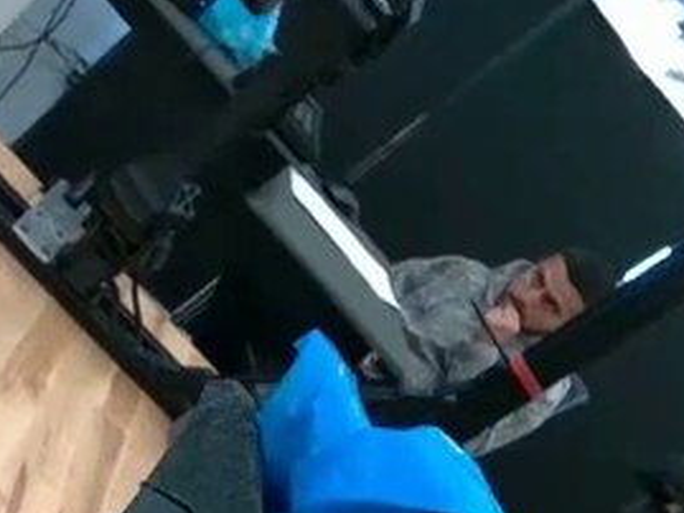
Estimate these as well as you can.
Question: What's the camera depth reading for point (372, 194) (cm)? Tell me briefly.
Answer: In this image, the depth of point (372, 194) is roughly 269.2 cm.

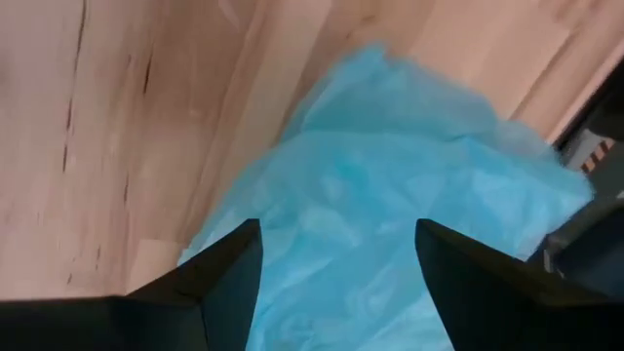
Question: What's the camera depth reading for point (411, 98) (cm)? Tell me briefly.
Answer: In this image, the depth of point (411, 98) is roughly 16.0 cm.

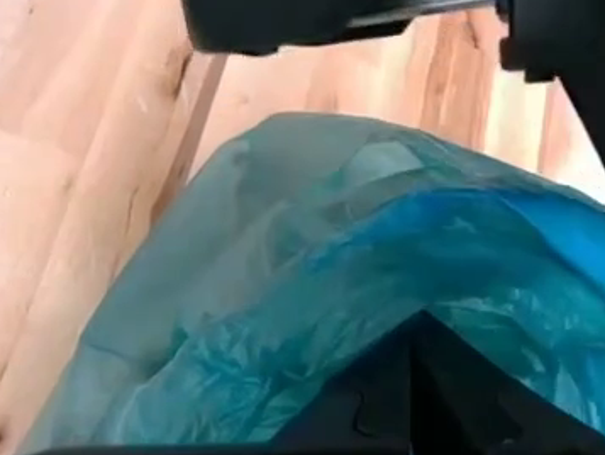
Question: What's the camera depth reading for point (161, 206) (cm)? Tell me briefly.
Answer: In this image, the depth of point (161, 206) is roughly 26.4 cm.

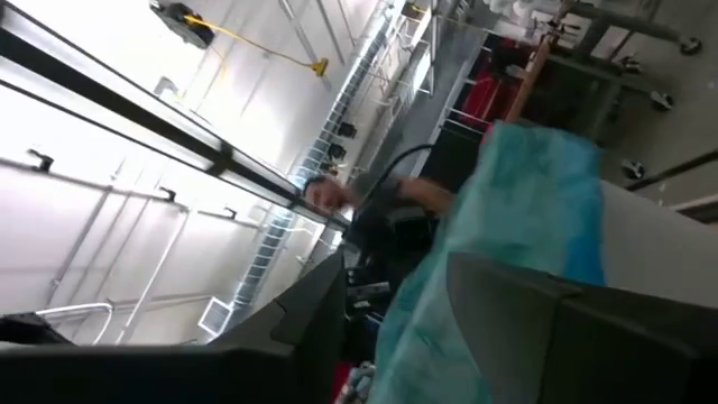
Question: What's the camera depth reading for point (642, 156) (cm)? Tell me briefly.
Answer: In this image, the depth of point (642, 156) is roughly 257.7 cm.

